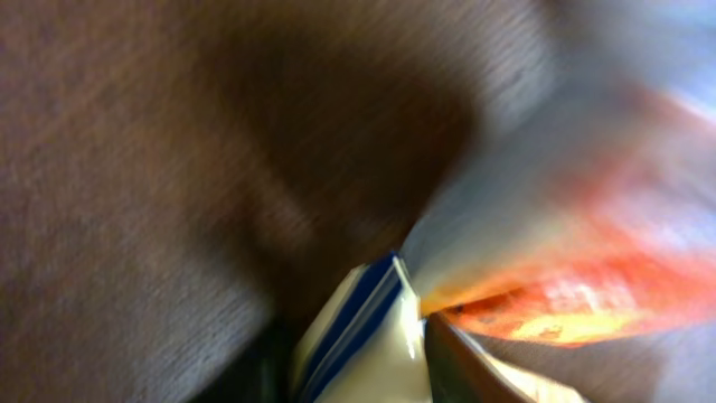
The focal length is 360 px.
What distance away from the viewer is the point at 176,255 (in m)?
0.088

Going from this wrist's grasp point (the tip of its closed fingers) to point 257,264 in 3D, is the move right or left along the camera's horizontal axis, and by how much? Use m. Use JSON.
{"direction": "left", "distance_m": 0.025}

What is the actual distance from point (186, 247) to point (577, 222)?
0.347ft

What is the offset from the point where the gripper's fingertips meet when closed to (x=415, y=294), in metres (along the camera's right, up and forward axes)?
(0.016, 0.009, 0.000)

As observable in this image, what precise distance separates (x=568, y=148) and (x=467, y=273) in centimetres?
4.4

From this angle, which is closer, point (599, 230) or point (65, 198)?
point (65, 198)

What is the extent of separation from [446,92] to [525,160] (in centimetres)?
2.9

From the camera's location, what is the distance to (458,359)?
0.067m

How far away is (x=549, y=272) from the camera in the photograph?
104mm

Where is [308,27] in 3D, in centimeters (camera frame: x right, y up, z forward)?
(-1.1, 3.8, 7.9)

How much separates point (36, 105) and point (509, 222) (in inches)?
4.44

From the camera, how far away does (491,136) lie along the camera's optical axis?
9.5 centimetres

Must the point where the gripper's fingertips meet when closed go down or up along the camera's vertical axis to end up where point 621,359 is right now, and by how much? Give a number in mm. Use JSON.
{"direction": "down", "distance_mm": 24}

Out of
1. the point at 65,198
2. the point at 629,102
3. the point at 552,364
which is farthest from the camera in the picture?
the point at 552,364

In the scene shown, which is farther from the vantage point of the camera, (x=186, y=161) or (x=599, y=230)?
(x=599, y=230)

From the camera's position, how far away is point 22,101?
0.237ft

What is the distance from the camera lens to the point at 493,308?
10.2 cm

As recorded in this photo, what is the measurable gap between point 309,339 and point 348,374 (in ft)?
0.060

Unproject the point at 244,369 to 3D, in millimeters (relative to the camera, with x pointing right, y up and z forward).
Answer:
(-21, -30, 65)

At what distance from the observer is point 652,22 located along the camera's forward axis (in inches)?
3.72

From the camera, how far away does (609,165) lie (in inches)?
3.98

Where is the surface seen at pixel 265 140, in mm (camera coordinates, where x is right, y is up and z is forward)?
(-22, 14, 84)

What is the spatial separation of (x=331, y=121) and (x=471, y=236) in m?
0.049

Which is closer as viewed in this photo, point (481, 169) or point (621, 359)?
point (481, 169)

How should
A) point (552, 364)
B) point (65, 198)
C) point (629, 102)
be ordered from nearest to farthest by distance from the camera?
point (65, 198) → point (629, 102) → point (552, 364)

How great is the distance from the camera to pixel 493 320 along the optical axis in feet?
0.338

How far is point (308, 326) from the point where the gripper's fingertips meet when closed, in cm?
1.4
